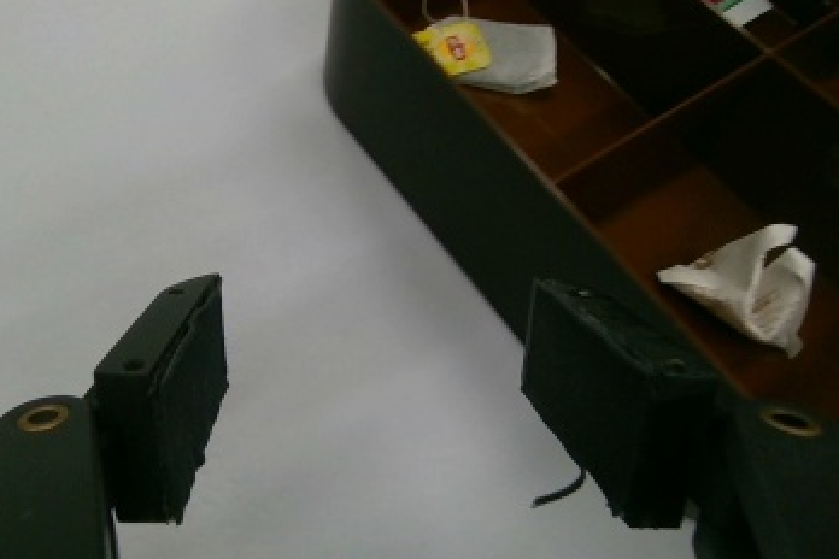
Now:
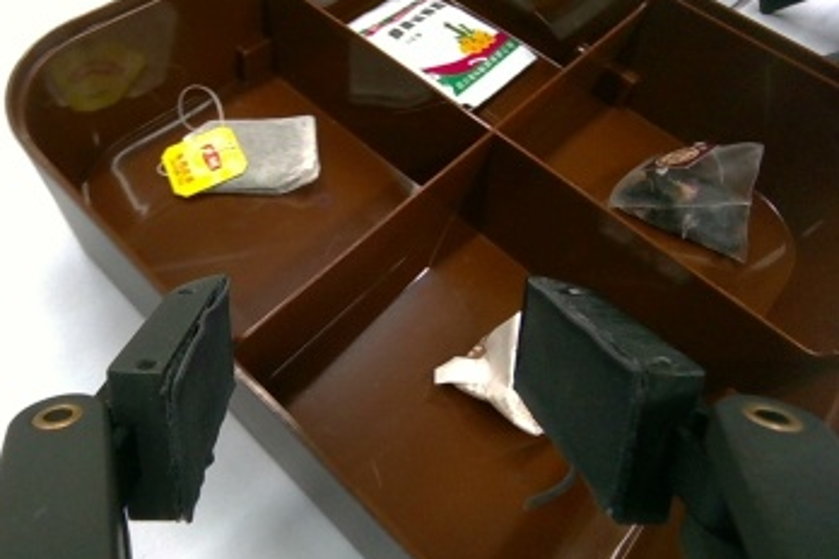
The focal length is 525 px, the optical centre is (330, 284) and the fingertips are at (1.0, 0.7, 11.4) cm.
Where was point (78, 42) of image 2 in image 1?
out of view
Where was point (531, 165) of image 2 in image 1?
[804, 94]
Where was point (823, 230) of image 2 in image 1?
out of view
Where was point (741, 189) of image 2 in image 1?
out of view
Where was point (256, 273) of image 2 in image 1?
[478, 164]
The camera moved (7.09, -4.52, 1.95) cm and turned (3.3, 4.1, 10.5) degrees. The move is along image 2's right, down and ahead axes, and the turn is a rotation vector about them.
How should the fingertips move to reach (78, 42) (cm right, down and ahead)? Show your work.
Same point in image 1: out of view, so can't triangulate
Estimated depth ≈ 18.4 cm
Right of the camera = (x - centre x) × depth / focal length = (78 - 330) × 18.4 / 525 = -8.8 cm
Down from the camera = (y - centre y) × depth / focal length = (42 - 284) × 18.4 / 525 = -8.5 cm
From the fingertips = (right, down, depth) - fingertips = (-8.8, -8.5, 18.4) - (1.0, 0.7, 11.4) = (-9.8, -9.2, 7.0) cm
Between the fingers? no
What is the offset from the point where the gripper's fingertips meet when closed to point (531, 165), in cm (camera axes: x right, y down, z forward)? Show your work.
Same point in image 1: (804, 94)
Lens distortion: small
Without the rotation = (804, 94) rotated by (-3.3, -4.1, -10.5) degrees = (695, 64)
Parallax in x = 695 - 531 = 164 px
Pixels from centre = 695 - 330 = 365 px
Depth = (focal length × move right - pixels from centre × move ahead) / parallax = (525 × 7.09 - 365 × 1.95) / 164 = (3722.25 - 711.75) / 164 = 3010.5 / 164 = 18.4 cm
Right of the camera = (x - centre x) × depth / focal length = (531 - 330) × 18.4 / 525 = 7.0 cm
Down from the camera = (y - centre y) × depth / focal length = (165 - 284) × 18.4 / 525 = -4.2 cm
From the fingertips = (right, down, depth) - fingertips = (7.0, -4.2, 18.4) - (1.0, 0.7, 11.4) = (6.0, -4.9, 7.0) cm
Between the fingers? no
